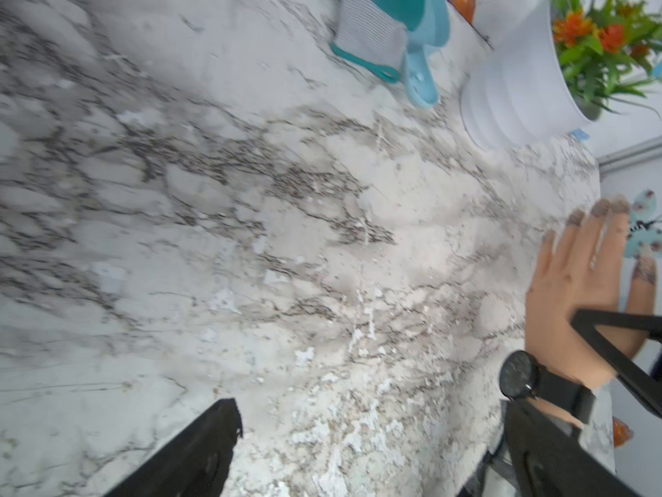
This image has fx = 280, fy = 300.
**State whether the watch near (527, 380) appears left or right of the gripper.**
Right, as far as I can tell.

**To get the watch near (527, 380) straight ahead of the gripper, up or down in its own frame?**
Go down.

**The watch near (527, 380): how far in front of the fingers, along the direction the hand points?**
Around 95 mm to go.

